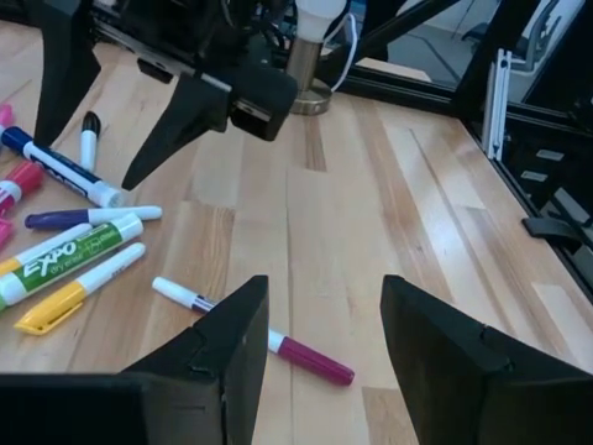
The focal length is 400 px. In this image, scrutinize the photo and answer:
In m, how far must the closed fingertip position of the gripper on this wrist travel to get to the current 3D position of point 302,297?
0.175

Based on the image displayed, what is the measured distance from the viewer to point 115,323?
0.233 meters

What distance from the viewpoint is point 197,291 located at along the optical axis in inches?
10.37

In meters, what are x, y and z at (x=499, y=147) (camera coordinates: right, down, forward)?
(0.273, -0.100, 0.539)

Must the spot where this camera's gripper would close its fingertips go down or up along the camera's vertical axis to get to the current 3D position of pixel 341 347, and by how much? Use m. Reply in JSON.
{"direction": "down", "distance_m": 0.061}

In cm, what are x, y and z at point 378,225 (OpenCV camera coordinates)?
(7.4, 0.3, 36.4)

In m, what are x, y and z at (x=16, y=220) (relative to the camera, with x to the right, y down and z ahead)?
(-0.192, -0.001, 0.270)

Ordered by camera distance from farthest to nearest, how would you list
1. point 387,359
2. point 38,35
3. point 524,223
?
point 38,35
point 524,223
point 387,359

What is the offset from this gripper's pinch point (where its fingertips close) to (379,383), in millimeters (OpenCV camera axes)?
(42, 79, 135)

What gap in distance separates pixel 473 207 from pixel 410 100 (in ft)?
0.772

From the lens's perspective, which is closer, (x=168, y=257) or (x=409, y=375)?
(x=409, y=375)

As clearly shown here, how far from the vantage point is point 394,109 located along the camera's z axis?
1.908ft

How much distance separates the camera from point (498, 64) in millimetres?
546

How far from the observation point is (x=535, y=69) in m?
2.748

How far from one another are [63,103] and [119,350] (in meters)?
0.147

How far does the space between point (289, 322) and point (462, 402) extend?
20.2 cm

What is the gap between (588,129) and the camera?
2.114 feet

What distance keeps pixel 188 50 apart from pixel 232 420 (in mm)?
221

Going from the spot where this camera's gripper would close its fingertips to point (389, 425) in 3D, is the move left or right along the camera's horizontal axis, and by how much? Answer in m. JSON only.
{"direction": "right", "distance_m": 0.044}

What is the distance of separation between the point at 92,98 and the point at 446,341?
1.444 ft

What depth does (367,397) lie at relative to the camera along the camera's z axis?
0.236 meters

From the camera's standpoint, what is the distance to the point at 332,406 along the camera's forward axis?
0.227 metres

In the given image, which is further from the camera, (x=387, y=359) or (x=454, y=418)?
(x=387, y=359)

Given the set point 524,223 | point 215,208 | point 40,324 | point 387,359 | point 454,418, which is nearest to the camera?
point 454,418

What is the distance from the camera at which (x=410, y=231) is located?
1.212ft

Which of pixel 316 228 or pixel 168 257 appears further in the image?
pixel 316 228

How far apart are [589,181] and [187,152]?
2.558 m
